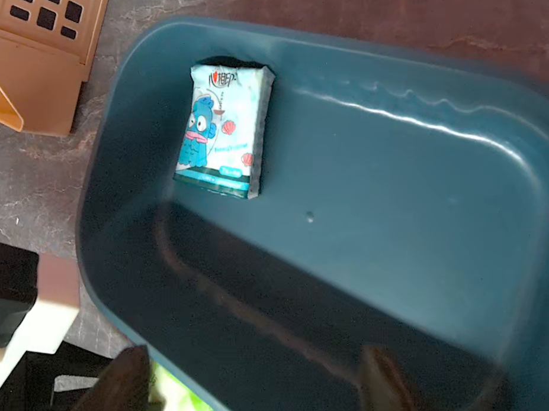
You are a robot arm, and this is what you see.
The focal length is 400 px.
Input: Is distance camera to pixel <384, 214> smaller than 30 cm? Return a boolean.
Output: True
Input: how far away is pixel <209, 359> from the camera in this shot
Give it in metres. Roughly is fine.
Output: 0.22 m
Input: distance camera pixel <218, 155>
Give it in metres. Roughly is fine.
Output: 0.23 m
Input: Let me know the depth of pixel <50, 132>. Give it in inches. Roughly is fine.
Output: 13 in
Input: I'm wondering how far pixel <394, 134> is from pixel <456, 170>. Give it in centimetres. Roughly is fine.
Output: 3 cm
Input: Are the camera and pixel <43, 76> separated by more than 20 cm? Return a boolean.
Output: True
